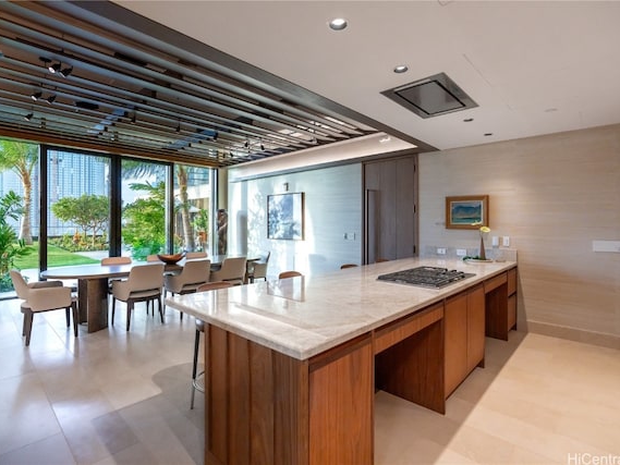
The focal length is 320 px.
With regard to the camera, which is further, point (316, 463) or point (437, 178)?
point (437, 178)

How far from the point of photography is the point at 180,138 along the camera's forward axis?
5.43m

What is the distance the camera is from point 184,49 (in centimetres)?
201

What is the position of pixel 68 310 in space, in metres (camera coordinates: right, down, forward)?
(-3.09, 1.00, 4.09)

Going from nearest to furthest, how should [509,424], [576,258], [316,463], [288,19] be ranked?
[316,463], [288,19], [509,424], [576,258]

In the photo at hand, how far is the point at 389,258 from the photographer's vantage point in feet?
17.4

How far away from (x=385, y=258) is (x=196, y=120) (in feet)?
11.5

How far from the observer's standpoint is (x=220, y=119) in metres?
4.26

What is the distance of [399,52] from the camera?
2116 millimetres

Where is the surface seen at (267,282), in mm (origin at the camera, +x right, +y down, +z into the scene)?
(-339, 400, 2565)

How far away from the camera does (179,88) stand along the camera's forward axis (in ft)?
11.0

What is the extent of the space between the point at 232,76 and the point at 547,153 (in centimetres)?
369

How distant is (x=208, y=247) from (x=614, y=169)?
7.49 m

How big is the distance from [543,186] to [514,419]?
2821 millimetres

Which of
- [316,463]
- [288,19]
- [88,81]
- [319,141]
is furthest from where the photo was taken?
[319,141]

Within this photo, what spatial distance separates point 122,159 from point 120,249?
1.83m

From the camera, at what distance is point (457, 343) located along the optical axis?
2500 millimetres

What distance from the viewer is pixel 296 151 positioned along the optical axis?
643 centimetres

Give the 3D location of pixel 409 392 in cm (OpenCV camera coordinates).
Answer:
(77, 124, 250)

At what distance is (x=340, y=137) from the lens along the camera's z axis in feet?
17.8

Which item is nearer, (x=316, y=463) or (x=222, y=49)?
(x=316, y=463)

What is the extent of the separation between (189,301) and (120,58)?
7.27ft

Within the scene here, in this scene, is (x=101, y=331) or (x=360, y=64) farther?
(x=101, y=331)
